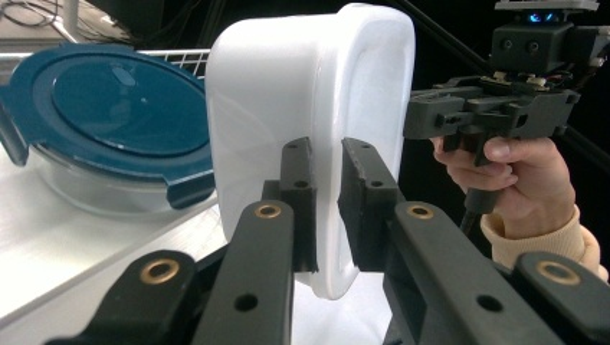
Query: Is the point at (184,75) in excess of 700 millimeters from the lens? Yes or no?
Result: no
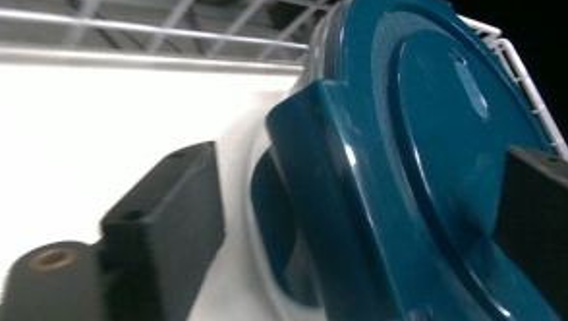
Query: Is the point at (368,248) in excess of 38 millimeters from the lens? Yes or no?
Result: yes
